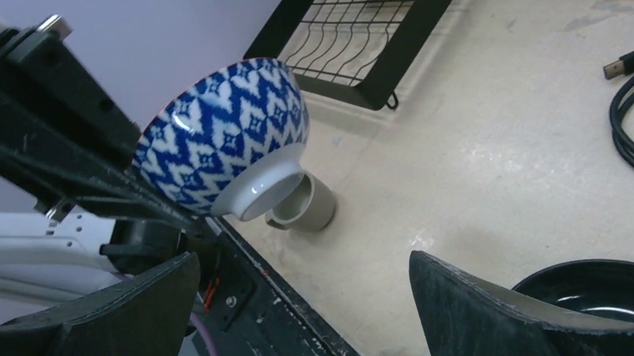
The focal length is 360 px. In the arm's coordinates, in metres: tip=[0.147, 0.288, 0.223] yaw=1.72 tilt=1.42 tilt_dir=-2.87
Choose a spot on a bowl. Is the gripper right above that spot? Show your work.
Bowl: pixel (220, 146)
Where the gripper would land: (476, 338)
Gap right in the picture ≈ -0.032 m
Gap up in the picture ≈ 0.058 m
Picture right, in the arm's axes = (cos(yaw), sin(yaw)) = (cos(1.72), sin(1.72)) = (-0.149, 0.989)
Picture up, in the arm's axes = (-sin(yaw), cos(yaw)) = (-0.989, -0.149)
Move = gap right · picture right + gap up · picture up = -0.032 · (-0.149, 0.989) + 0.058 · (-0.989, -0.149) = (-0.053, -0.040) m
Goal = tip + move = (0.147, 0.288) + (-0.053, -0.040) = (0.094, 0.248) m
Distance to move = √((-0.053)² + (-0.040)²) = 0.066 m
Lined up (within 0.02 m)? 0.066 ≥ 0.02, so no
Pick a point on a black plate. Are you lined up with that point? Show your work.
Black plate: pixel (602, 288)
Where the gripper would land: (476, 338)
Gap right in the picture ≈ 0.091 m
Gap up in the picture ≈ 0.017 m
Picture right, in the arm's axes = (cos(yaw), sin(yaw)) = (cos(1.72), sin(1.72)) = (-0.149, 0.989)
Picture up, in the arm's axes = (-sin(yaw), cos(yaw)) = (-0.989, -0.149)
Move = gap right · picture right + gap up · picture up = 0.091 · (-0.149, 0.989) + 0.017 · (-0.989, -0.149) = (-0.030, 0.087) m
Goal = tip + move = (0.147, 0.288) + (-0.030, 0.087) = (0.117, 0.375) m
Distance to move = √((-0.030)² + 0.087²) = 0.092 m
Lined up (within 0.02 m)? 0.092 ≥ 0.02, so no
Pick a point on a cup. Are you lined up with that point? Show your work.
Cup: pixel (304, 212)
Where the gripper would land: (476, 338)
Gap right in the picture ≈ -0.125 m
Gap up in the picture ≈ 0.133 m
Picture right, in the arm's axes = (cos(yaw), sin(yaw)) = (cos(1.72), sin(1.72)) = (-0.149, 0.989)
Picture up, in the arm's axes = (-sin(yaw), cos(yaw)) = (-0.989, -0.149)
Move = gap right · picture right + gap up · picture up = -0.125 · (-0.149, 0.989) + 0.133 · (-0.989, -0.149) = (-0.113, -0.143) m
Goal = tip + move = (0.147, 0.288) + (-0.113, -0.143) = (0.034, 0.145) m
Distance to move = √((-0.113)² + (-0.143)²) = 0.182 m
Lined up (within 0.02 m)? 0.182 ≥ 0.02, so no
